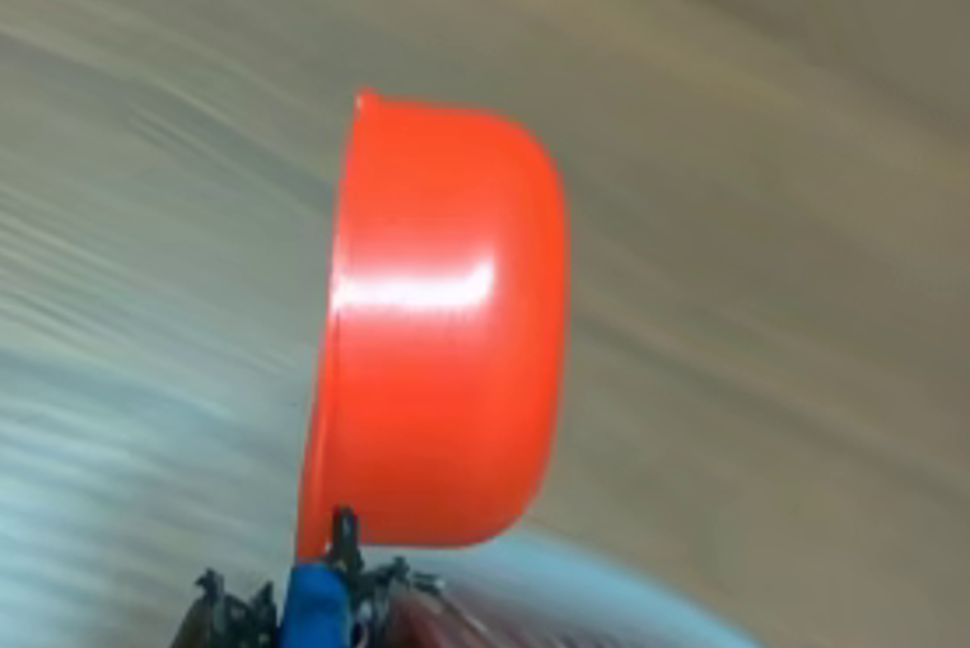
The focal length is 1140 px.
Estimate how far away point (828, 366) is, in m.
0.437
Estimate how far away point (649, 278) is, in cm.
43.0
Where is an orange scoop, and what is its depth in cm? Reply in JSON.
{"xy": [442, 331], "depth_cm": 12.5}
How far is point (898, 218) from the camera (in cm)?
47.4
